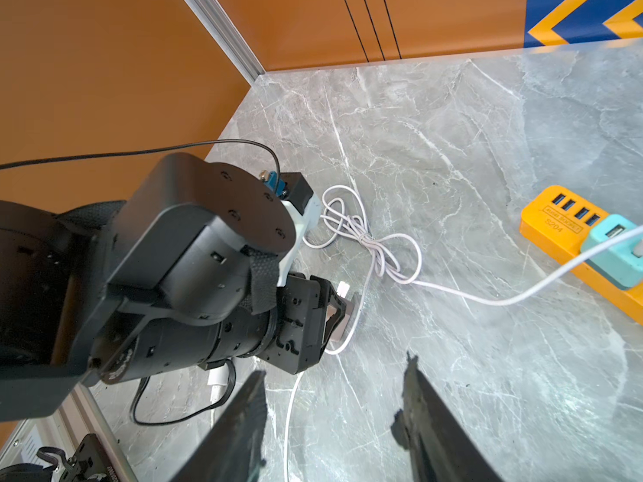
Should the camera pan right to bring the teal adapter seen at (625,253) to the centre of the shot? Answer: yes
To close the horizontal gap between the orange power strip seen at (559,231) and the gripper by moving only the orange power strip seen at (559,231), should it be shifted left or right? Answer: left
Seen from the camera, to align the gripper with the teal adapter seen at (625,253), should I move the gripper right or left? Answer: right
